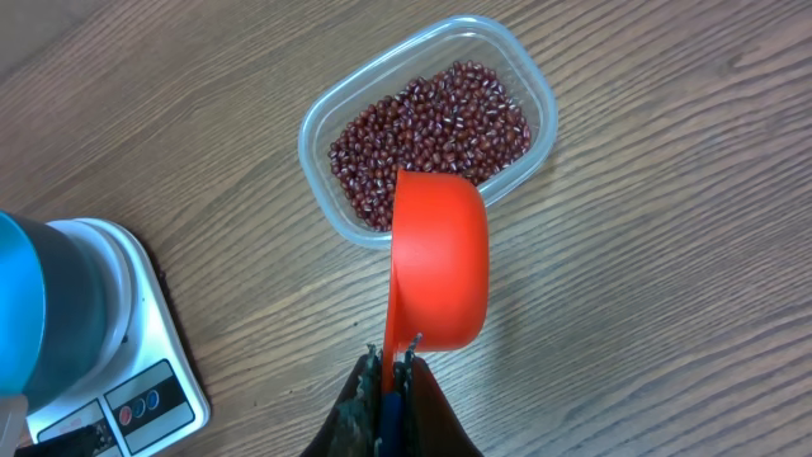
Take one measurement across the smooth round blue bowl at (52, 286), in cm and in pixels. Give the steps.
Physical span ≈ 12.0 cm
Edges: (53, 229), (53, 399)
Span in pixels = 399 − 229 = 170 px
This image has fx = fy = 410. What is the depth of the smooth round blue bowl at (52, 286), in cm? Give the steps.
Depth = focal length × physical span / span in pixels = 410 × 12.0 / 170 = 28.9 cm
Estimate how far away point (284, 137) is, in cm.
36.2
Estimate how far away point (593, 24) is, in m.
0.319
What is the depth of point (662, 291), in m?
0.283
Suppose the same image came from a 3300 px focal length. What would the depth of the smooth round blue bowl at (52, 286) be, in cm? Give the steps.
Depth = focal length × physical span / span in pixels = 3300 × 12.0 / 170 = 232.9 cm
